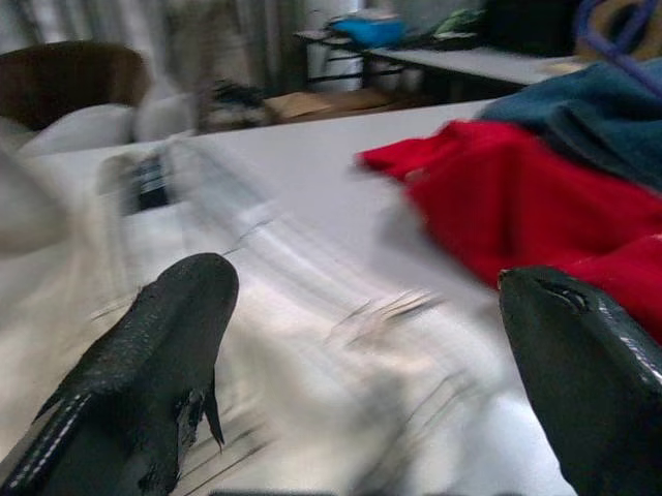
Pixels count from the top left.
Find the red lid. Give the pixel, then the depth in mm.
No red lid in this image

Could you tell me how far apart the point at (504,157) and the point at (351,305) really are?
Approximately 144 millimetres

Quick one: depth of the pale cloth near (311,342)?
Approximately 165 millimetres

